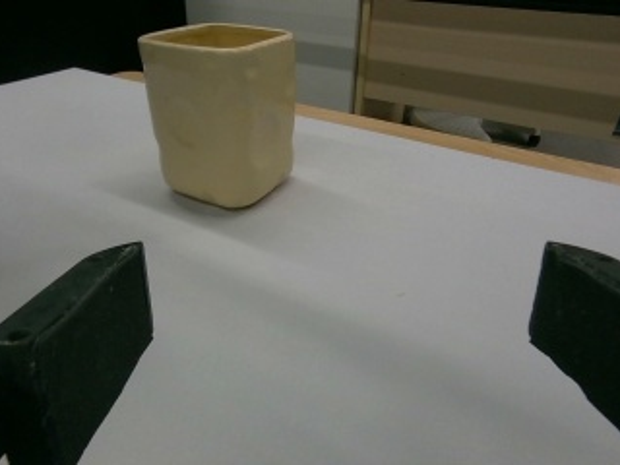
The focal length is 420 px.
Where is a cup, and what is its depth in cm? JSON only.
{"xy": [219, 66], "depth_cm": 24.2}
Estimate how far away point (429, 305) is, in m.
0.23
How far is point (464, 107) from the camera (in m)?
1.38
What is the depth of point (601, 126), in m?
1.22
